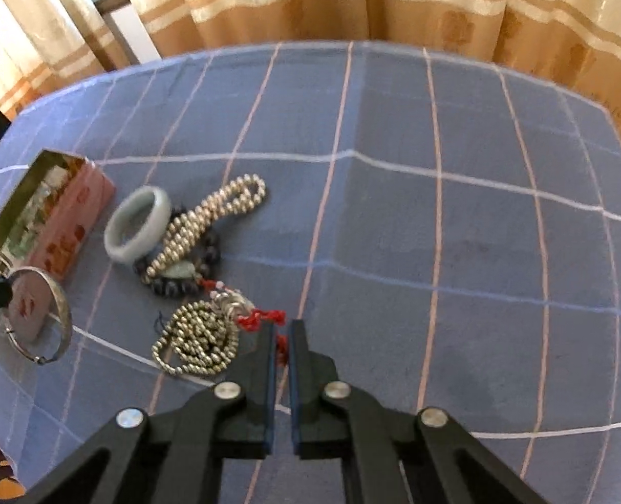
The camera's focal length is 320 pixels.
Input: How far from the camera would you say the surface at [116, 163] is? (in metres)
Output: about 0.290 m
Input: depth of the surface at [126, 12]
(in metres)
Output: about 0.592 m
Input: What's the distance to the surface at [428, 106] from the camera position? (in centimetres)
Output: about 25.9 cm
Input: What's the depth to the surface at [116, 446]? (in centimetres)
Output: about 5.0 cm
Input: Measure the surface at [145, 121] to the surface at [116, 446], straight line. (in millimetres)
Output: about 364 mm
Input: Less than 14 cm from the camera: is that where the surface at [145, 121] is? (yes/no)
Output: no
